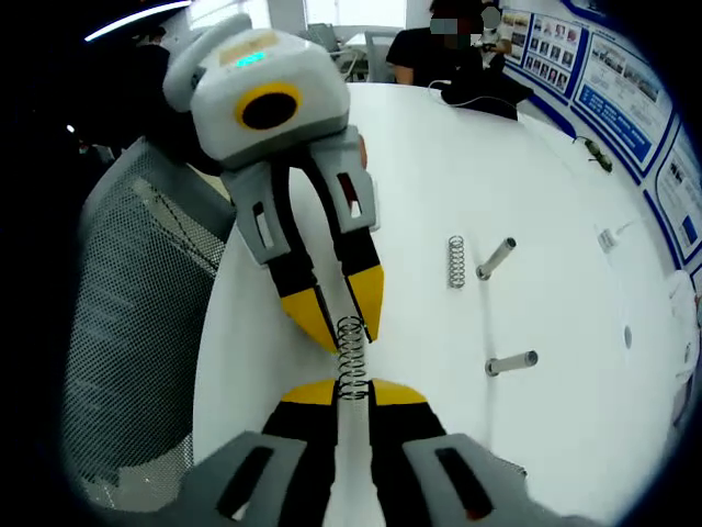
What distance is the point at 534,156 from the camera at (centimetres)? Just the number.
32.6
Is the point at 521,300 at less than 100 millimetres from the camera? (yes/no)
no
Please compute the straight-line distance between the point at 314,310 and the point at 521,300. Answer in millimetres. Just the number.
207
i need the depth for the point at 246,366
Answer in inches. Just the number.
6.8
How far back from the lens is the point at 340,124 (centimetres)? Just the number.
10.6
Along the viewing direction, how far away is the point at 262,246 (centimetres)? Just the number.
12.0
